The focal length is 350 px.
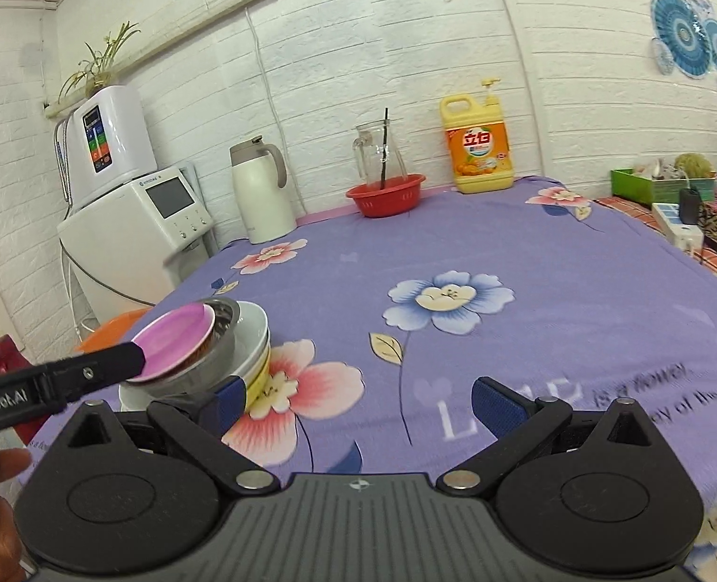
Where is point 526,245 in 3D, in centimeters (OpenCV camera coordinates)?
(22.7, -6.1, 43.7)

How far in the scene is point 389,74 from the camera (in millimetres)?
767

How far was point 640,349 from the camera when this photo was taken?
20.8 centimetres

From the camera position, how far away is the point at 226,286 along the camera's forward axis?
60.3cm

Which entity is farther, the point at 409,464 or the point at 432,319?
the point at 432,319

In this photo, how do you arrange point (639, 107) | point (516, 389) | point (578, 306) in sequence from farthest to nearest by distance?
1. point (639, 107)
2. point (578, 306)
3. point (516, 389)

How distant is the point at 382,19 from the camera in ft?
2.290

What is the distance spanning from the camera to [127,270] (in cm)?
81.9

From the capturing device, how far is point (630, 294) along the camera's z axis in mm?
272

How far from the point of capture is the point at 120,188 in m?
0.714

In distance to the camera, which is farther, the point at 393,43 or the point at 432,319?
the point at 393,43

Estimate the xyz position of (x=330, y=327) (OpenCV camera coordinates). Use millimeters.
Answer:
(-31, 39, 384)

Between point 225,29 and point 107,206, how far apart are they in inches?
22.87

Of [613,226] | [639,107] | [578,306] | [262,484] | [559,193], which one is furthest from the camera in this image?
[639,107]

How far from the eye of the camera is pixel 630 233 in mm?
378

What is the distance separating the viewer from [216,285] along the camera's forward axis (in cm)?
62.3

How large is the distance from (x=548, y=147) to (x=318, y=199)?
648mm

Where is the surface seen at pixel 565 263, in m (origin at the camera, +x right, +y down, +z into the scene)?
(0.244, -0.033, 0.364)

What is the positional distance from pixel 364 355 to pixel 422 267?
0.187 m

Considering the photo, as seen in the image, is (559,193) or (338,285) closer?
(338,285)

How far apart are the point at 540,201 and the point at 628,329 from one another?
441 millimetres

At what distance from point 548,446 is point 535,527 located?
35mm

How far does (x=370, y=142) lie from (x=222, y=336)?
585 mm
